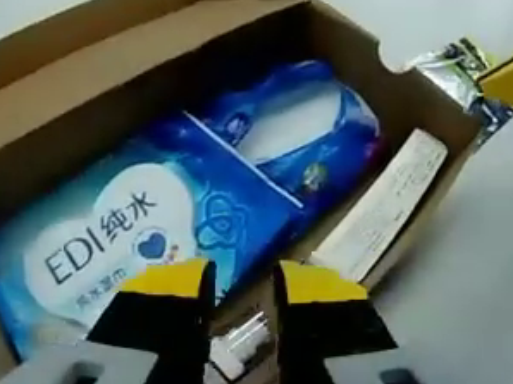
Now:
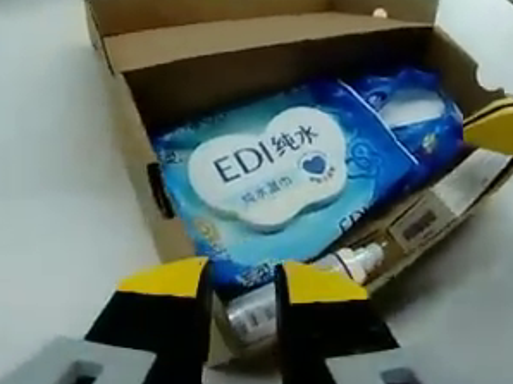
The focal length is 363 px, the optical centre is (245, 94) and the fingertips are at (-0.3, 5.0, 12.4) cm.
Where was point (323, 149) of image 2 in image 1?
[161, 223]
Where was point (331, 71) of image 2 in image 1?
[175, 102]
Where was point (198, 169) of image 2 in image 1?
[33, 270]
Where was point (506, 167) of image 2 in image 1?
[442, 170]
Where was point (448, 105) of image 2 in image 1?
[347, 102]
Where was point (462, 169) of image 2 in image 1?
[368, 201]
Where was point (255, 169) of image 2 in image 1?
[86, 264]
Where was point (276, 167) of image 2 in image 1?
[108, 258]
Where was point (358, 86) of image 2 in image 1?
[213, 114]
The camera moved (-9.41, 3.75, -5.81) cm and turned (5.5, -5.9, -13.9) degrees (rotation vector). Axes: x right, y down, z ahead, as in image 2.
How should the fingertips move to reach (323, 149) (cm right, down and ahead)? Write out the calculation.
In image 1: (161, 223)
Lens distortion: small
Without the rotation = (161, 223) rotated by (-5.5, 5.9, 13.9) degrees = (164, 240)
Disparity in x = 164 − 323 = -159 px
Pixels from centre = 164 − 245 = -81 px
Depth = (focal length × move right − pixels from centre × move ahead) ÷ disparity = (363 × (-9.41) − (-81) × (-5.81)) ÷ (-159) = (-3415.83 − 470.61) ÷ (-159) = -3886.44 ÷ (-159) = 24.4 cm
Right of the camera ≈ 5.4 cm
Down from the camera ≈ 3.9 cm
From the fingertips = (right, down, depth) − fingertips = (5.4, 3.9, 24.4) − (-0.3, 5.0, 12.4) = (5.7, -1.1, 12.0) cm
If I closed now, would that point be between the fingertips? no
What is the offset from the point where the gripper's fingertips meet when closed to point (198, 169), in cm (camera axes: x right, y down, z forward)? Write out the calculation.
In image 1: (33, 270)
Lens distortion: too large to triangulate
Estimated depth ≈ 21.9 cm
Right of the camera = (x − centre x) × depth ÷ focal length = (198 − 245) × 21.9 ÷ 363 = -2.8 cm
Down from the camera = (y − centre y) × depth ÷ focal length = (169 − 94) × 21.9 ÷ 363 = 4.5 cm
From the fingertips = (right, down, depth) − fingertips = (-2.8, 4.5, 21.9) − (-0.3, 5.0, 12.4) = (-2.5, -0.5, 9.5) cm
If I closed now, would that point be between the fingertips? no
